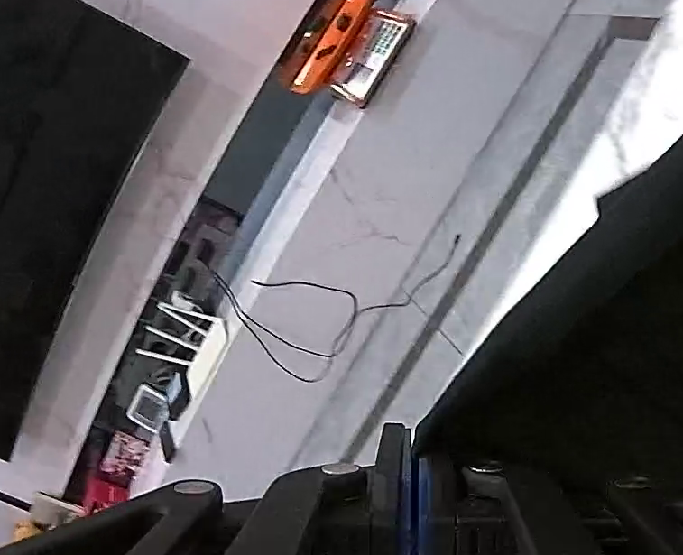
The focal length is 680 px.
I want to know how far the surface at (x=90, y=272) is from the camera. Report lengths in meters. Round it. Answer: ~1.7 meters.
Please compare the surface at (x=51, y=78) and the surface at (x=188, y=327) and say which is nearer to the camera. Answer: The surface at (x=51, y=78).
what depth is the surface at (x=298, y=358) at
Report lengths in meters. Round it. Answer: ~1.6 meters.
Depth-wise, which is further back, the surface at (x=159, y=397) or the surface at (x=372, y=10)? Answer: The surface at (x=159, y=397).
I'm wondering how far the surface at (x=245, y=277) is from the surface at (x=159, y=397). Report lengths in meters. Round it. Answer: ~0.5 meters.
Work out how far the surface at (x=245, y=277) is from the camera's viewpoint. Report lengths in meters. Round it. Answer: ~1.6 meters.
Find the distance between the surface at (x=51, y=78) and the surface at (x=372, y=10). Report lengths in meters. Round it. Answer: ~0.8 meters.
